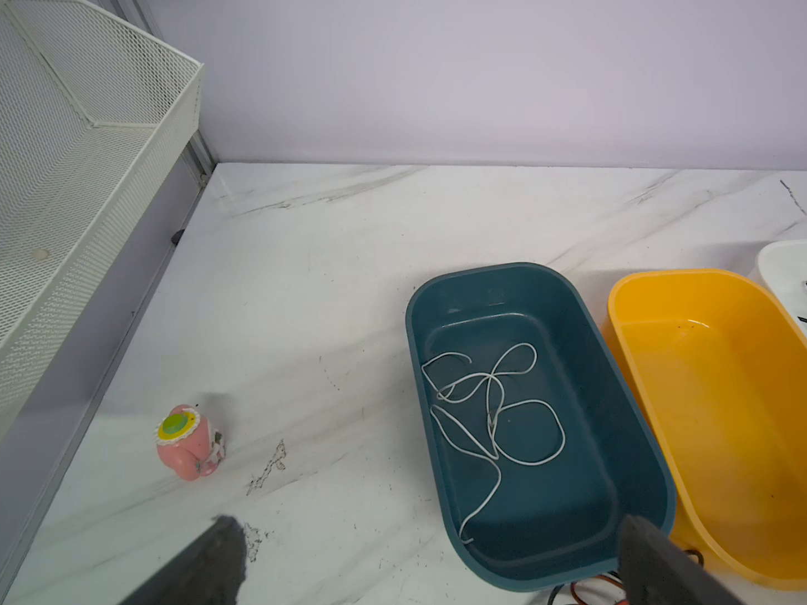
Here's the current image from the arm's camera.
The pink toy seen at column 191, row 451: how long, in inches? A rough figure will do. 2 in
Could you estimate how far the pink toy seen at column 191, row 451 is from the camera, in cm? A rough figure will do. 29 cm
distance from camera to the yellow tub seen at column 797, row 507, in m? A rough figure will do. 0.31 m
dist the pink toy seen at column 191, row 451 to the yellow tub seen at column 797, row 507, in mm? 494 mm
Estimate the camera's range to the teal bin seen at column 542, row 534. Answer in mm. 298 mm
